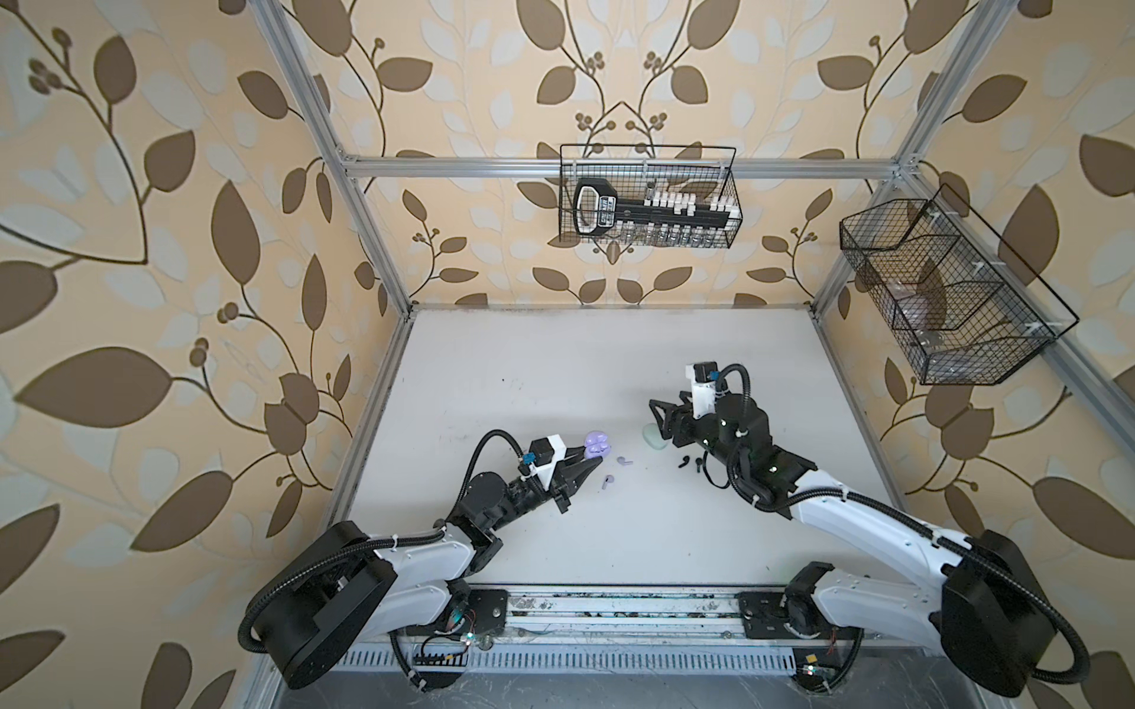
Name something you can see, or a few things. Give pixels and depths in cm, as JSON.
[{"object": "black tool in basket", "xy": [598, 210], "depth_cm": 85.4}]
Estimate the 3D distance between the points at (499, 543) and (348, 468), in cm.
50.8
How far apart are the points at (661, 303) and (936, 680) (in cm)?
93.0
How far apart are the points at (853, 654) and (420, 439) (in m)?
0.899
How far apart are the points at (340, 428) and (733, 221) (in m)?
0.949
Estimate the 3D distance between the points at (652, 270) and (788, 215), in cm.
34.9
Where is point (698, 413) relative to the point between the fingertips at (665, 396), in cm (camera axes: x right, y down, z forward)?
3.6, 1.7, -9.6
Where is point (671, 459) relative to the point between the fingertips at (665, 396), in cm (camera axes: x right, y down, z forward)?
3.5, 15.0, 12.8
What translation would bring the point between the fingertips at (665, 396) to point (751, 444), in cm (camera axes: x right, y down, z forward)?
7.9, 4.4, -21.1
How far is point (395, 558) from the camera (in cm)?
49.1
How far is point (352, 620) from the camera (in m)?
0.427
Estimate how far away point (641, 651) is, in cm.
71.9
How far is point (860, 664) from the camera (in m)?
0.702
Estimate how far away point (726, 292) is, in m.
1.220
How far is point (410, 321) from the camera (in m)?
1.220
